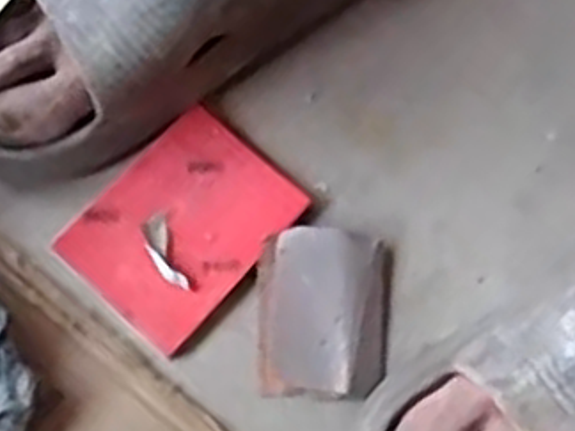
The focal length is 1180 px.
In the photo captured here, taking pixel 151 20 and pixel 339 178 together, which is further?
pixel 339 178

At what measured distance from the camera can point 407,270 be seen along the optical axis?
0.559m

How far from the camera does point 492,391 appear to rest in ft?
1.634

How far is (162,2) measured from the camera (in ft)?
1.665

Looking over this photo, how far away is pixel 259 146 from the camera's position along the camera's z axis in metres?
0.566

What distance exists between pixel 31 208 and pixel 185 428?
0.122 meters

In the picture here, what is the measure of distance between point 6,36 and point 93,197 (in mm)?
84

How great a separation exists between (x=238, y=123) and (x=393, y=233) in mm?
89

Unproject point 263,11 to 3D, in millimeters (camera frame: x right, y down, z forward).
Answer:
(-11, -96, 553)

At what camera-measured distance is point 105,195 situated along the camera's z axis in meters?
0.539

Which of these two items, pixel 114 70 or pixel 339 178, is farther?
pixel 339 178

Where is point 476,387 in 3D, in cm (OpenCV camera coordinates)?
(7.9, 7.2, 51.6)

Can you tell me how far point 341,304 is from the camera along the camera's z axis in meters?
0.537

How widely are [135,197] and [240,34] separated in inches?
3.58

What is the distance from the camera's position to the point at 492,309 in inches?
21.96

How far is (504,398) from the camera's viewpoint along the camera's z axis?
0.497 metres

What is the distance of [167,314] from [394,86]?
0.162m

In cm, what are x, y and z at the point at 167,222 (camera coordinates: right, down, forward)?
(-5.5, 0.3, 54.1)

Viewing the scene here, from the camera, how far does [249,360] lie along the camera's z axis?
1.749 feet

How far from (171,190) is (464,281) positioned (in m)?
0.142
